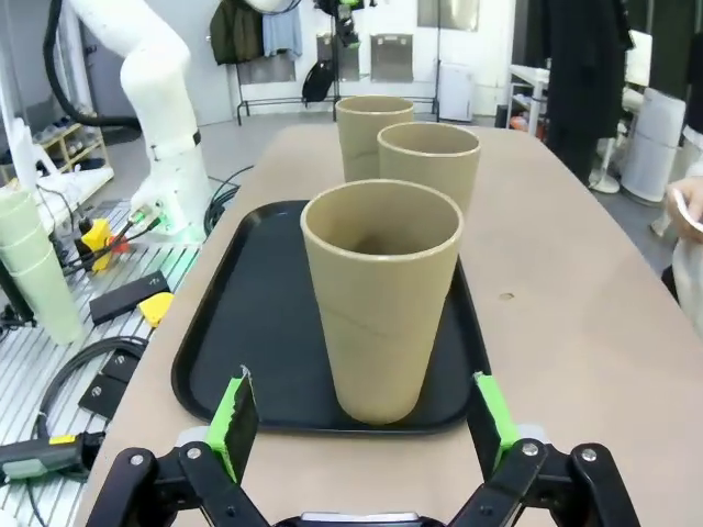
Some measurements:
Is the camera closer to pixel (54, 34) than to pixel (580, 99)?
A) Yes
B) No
A)

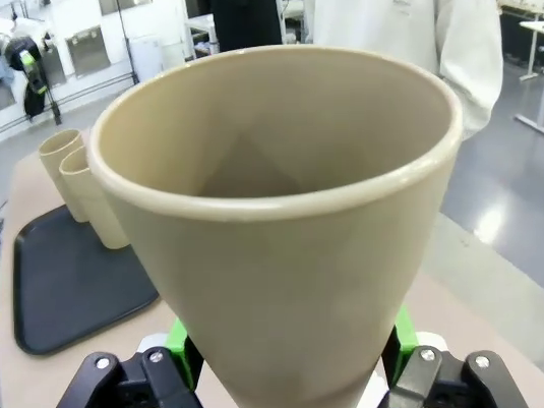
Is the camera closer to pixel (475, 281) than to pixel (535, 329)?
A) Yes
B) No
B)

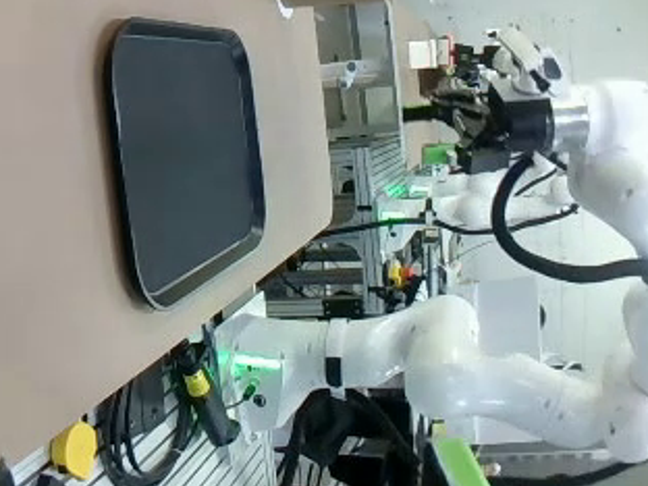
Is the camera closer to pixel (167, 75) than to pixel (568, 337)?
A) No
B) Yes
B)

